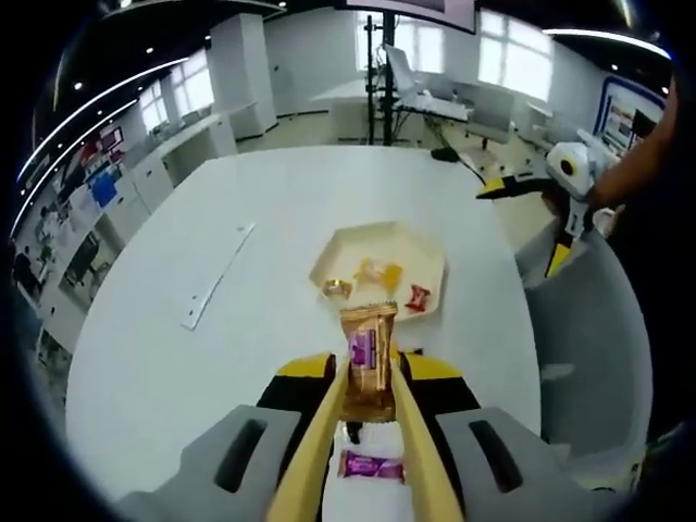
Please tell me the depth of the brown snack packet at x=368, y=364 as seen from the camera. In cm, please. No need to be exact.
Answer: 11 cm
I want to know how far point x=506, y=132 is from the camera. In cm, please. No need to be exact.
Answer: 204 cm
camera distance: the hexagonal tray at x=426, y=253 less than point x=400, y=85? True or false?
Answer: True
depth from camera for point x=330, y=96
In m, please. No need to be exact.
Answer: 1.83 m
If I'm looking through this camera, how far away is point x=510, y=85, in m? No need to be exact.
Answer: 2.78 m
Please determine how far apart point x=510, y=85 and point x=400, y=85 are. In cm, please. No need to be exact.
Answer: 429 cm
